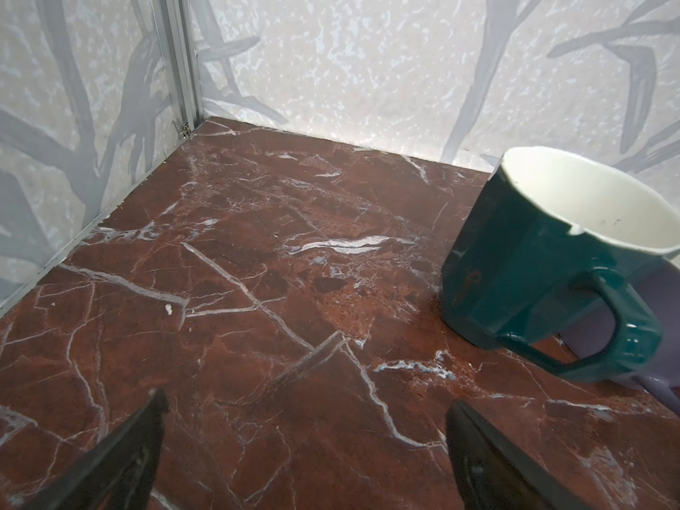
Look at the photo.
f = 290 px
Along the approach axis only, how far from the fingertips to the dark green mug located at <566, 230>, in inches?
2.1 inches

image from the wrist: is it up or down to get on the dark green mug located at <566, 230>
up

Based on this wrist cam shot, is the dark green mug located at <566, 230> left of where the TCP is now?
no

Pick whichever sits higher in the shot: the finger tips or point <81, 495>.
the finger tips

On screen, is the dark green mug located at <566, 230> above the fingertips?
yes

